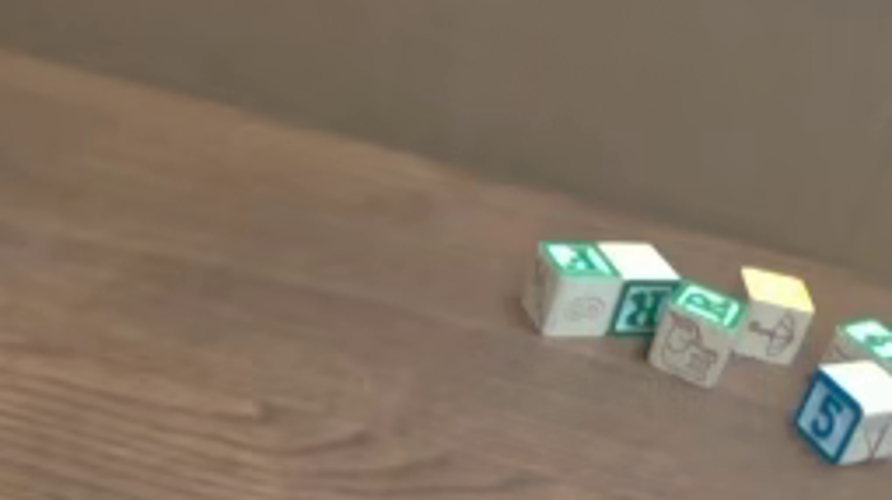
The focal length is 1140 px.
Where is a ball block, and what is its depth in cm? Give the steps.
Position in the image: (851, 417)
Endpoints: (833, 458), (878, 368)
Size in the image = √((878 - 833)² + (458 - 368)²) = 101 px
True size ≈ 4.2 cm
Depth = focal length · true size / size in the image = 1140 · 4.2 / 101 = 47.4 cm
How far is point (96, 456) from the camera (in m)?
0.36
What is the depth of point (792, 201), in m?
0.62
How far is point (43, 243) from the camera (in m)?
0.46
